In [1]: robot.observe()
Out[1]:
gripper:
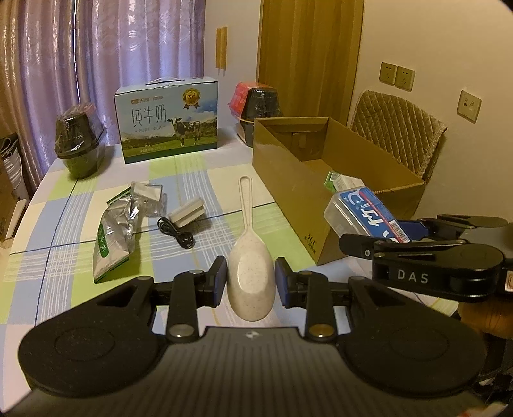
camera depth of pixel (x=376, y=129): 0.845 m
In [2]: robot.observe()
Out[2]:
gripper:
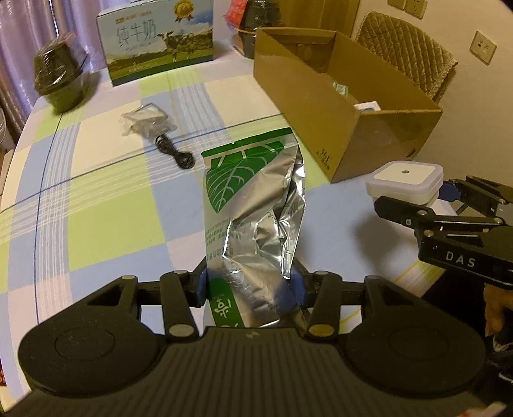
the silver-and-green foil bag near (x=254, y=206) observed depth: 0.131 m
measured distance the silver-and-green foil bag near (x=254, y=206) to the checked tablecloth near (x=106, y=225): 0.251 m
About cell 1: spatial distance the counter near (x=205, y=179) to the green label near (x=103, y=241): 0.277 m
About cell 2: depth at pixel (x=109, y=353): 0.044 m
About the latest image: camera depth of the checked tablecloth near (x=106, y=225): 0.282 m
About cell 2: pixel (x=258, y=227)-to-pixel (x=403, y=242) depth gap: 0.162 m
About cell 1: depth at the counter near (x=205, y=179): 0.542 m
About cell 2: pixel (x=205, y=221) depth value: 0.133 m
